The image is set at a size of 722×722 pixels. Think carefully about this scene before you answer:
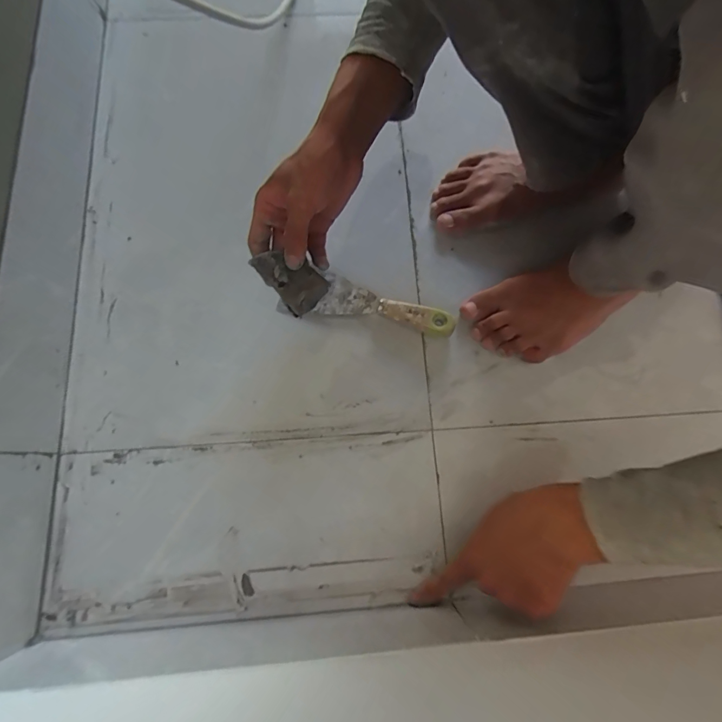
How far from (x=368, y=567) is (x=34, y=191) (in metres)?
0.524

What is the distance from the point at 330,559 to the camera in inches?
16.24

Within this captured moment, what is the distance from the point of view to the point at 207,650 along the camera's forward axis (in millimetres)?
373

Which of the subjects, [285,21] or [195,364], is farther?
[285,21]

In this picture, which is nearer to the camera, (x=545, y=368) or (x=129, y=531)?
(x=129, y=531)

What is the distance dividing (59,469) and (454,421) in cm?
42.6

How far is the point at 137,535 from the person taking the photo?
414mm

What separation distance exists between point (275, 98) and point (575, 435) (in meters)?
0.605

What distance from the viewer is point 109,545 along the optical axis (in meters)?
0.410

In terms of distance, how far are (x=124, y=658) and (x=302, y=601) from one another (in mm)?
165

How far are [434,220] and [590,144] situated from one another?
175mm

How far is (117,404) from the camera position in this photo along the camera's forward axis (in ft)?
1.445

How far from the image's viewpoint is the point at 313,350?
18.24 inches

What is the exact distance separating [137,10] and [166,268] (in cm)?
43.0

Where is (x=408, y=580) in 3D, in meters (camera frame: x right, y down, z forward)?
(0.048, 0.221, 0.406)

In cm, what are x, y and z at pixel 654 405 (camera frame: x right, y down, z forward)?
(33.4, 5.0, 45.9)

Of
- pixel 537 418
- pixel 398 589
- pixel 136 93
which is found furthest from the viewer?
pixel 136 93

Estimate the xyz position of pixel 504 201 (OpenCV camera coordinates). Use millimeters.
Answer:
(168, -187, 474)

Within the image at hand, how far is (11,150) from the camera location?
1.294 feet

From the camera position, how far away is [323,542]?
0.416 metres

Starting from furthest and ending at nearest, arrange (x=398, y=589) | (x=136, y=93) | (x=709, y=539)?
1. (x=136, y=93)
2. (x=398, y=589)
3. (x=709, y=539)

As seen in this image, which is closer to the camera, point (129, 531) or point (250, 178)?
point (129, 531)

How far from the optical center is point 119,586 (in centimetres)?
40.2
